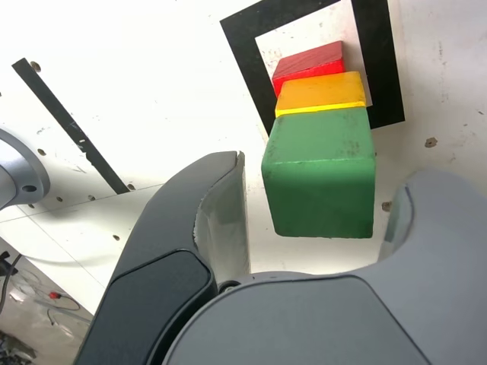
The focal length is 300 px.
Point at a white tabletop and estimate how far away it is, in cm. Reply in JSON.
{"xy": [153, 76], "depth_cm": 23.1}
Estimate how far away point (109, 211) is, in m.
0.352
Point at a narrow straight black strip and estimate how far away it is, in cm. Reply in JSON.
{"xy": [72, 125], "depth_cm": 28.3}
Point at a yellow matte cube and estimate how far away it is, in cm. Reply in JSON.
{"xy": [321, 93], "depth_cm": 14.2}
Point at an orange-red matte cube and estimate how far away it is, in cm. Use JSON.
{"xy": [308, 64], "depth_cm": 17.1}
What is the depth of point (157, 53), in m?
0.219
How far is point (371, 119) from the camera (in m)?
0.211
